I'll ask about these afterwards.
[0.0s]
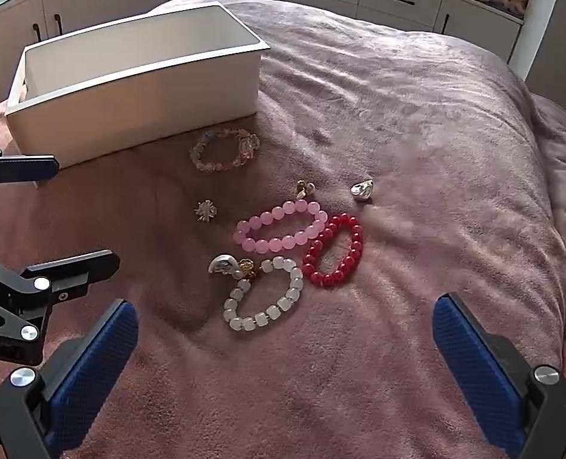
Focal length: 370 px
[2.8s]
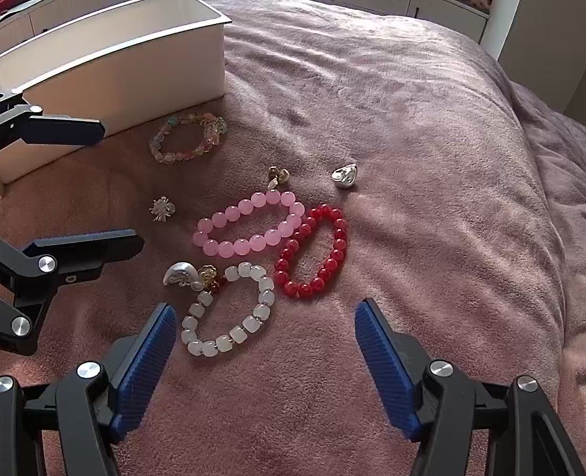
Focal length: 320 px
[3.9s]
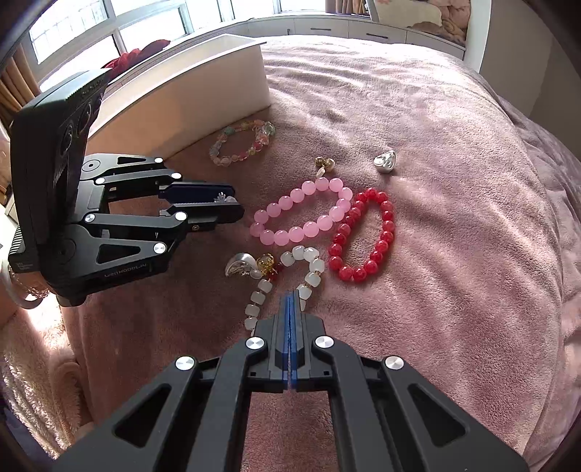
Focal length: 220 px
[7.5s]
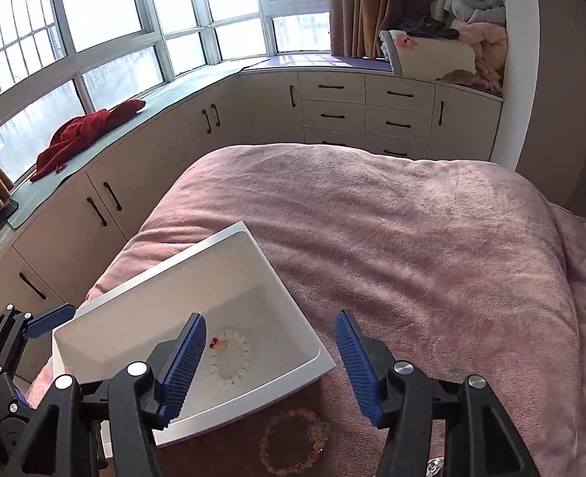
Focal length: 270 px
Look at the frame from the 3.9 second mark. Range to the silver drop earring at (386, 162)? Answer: 18.8 centimeters.
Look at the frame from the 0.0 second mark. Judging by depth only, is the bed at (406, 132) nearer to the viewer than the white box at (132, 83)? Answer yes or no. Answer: No.
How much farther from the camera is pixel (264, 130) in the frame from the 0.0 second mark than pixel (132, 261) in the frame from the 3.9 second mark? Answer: 32.9 centimeters.
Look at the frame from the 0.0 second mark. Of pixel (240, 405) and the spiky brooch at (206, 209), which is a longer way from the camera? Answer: The spiky brooch at (206, 209).
